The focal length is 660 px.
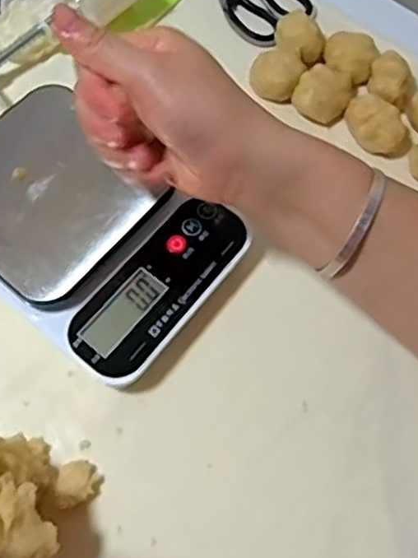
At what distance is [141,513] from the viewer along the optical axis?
36.0 cm

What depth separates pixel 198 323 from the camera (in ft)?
1.291

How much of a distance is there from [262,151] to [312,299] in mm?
120

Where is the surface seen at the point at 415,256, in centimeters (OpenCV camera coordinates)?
(10.1, -1.2, 32.7)

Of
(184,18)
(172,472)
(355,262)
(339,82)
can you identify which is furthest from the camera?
(184,18)

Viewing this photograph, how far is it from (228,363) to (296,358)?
0.129ft

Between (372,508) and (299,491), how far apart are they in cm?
3.8

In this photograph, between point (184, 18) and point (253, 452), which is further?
point (184, 18)

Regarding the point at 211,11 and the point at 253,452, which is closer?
the point at 253,452

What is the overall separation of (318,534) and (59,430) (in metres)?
0.145

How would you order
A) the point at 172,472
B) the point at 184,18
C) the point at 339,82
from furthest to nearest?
1. the point at 184,18
2. the point at 339,82
3. the point at 172,472

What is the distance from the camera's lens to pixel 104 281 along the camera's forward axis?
385 millimetres

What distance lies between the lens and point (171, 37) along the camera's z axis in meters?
0.317

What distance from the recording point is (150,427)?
378 millimetres

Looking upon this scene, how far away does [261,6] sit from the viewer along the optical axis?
1.665 ft

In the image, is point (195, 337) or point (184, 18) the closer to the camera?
point (195, 337)

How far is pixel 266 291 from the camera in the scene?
0.398m

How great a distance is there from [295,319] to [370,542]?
0.118 meters

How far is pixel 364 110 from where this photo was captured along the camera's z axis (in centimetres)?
44.0

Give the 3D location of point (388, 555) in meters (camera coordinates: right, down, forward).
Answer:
(0.091, 0.137, 0.361)

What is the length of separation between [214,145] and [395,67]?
0.208m

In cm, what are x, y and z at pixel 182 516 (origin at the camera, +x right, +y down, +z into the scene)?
(-1.4, 11.9, 36.1)

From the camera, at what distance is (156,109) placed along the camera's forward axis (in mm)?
305
